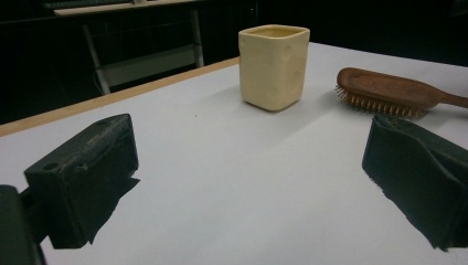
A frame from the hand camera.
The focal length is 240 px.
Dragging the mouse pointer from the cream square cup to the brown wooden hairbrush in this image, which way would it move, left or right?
right

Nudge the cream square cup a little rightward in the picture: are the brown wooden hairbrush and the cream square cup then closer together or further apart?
closer together

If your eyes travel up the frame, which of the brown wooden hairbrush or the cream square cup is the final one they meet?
the cream square cup

